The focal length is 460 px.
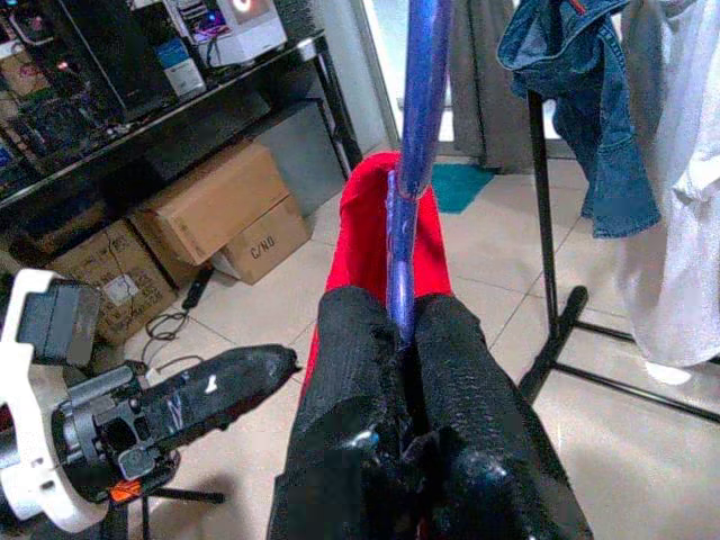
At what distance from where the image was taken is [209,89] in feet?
4.792

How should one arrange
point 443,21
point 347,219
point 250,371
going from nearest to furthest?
point 443,21 < point 347,219 < point 250,371

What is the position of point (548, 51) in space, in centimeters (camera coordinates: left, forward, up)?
(-27.9, 66.7, 32.0)

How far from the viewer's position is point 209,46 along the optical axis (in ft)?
5.078

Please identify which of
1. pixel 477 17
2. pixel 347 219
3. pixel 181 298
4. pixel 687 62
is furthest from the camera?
pixel 181 298

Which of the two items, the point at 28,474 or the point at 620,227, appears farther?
the point at 620,227

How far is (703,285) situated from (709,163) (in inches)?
7.82

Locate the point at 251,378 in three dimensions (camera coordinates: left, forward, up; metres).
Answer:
(0.049, 0.207, -0.051)

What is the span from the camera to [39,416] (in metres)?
0.186

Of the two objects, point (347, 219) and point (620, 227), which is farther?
point (620, 227)

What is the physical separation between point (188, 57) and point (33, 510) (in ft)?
5.136

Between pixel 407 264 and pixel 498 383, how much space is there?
1.17 inches

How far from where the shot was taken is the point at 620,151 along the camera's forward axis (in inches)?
22.23

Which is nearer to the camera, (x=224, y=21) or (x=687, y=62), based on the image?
(x=687, y=62)

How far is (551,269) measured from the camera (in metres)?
0.892

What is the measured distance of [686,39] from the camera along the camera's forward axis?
52.5 centimetres

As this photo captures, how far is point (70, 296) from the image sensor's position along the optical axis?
0.665 feet

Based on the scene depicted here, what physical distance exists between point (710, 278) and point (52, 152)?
1.554 meters

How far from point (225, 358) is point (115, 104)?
140.0 centimetres

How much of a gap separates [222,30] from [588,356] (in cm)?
144.7

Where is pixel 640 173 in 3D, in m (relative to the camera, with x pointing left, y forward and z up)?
(-0.353, 0.568, 0.118)

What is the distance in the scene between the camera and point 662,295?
0.680 m

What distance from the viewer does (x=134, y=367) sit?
0.712ft
